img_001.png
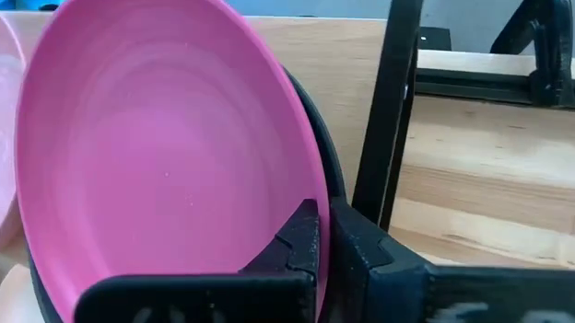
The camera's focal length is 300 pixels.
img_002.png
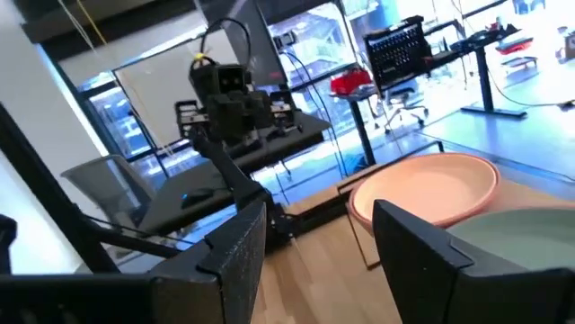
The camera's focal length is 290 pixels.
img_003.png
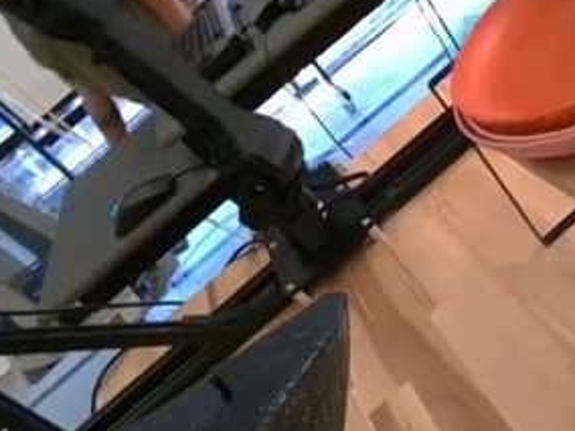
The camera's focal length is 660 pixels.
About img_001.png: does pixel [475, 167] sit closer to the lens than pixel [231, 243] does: No.
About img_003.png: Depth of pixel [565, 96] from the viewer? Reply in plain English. The camera sees pixel [565, 96] at a depth of 14.2 in.
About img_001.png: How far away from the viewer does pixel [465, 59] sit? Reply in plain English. The range from the camera to pixel [465, 59] is 10.4 in.
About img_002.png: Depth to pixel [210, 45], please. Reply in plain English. The depth of pixel [210, 45] is 120.3 in.
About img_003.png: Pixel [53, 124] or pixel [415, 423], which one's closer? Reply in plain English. In the comparison between pixel [415, 423] and pixel [53, 124], the closer to the camera is pixel [415, 423].
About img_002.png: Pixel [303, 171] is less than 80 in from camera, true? No.
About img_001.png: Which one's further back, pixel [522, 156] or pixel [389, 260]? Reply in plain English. Between pixel [389, 260] and pixel [522, 156], the one that lies farther from the camera is pixel [522, 156].
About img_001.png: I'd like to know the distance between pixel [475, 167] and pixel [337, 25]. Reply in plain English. As the crow flies, pixel [475, 167] to pixel [337, 25] is 7.4 in.
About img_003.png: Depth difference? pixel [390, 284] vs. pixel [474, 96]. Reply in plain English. The distance from the camera to pixel [390, 284] exceeds that to pixel [474, 96] by 9.9 in.
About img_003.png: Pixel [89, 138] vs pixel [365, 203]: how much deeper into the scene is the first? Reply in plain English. Along the depth axis, pixel [89, 138] lies beyond pixel [365, 203] by 101.1 in.
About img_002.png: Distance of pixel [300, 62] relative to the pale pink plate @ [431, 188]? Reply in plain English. The vector from the pale pink plate @ [431, 188] to pixel [300, 62] has a length of 127.6 in.
